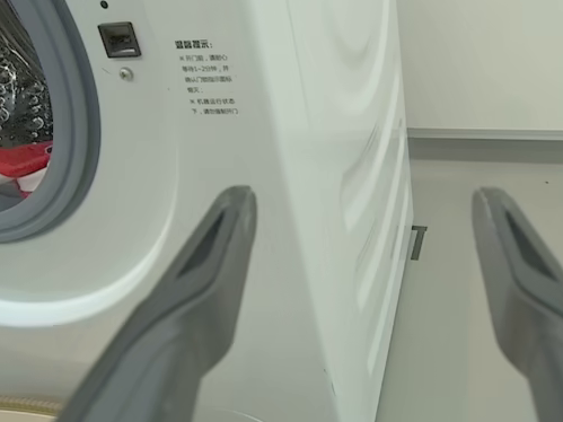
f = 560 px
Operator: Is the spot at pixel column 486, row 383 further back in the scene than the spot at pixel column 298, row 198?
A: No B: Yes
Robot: B
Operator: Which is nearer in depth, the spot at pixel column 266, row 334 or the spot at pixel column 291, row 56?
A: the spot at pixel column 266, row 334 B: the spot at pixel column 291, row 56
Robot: B
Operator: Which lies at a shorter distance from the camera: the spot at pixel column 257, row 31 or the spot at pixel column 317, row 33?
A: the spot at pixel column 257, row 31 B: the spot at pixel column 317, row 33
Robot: A
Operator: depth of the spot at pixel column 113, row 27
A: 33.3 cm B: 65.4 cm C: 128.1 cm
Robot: A
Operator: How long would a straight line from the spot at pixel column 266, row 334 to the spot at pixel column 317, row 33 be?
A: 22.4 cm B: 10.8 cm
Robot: A
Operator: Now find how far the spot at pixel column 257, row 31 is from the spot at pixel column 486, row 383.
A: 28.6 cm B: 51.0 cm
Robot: B
